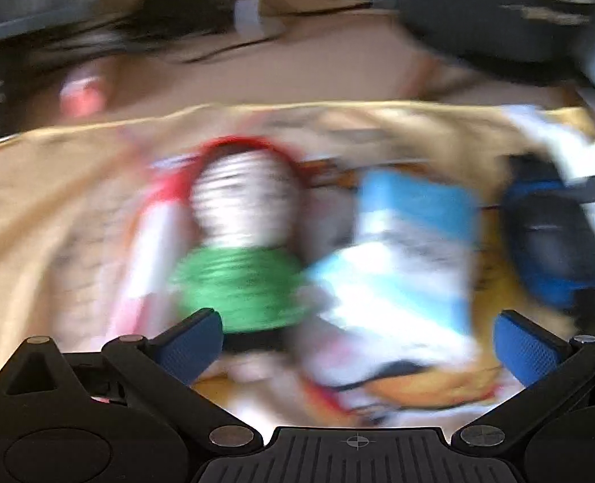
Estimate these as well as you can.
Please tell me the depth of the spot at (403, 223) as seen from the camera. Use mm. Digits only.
225
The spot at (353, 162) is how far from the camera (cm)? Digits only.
31.5
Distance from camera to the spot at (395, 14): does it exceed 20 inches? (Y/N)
N
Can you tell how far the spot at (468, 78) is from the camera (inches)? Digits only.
15.3
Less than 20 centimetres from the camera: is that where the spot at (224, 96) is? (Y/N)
N
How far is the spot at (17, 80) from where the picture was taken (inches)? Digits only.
13.4
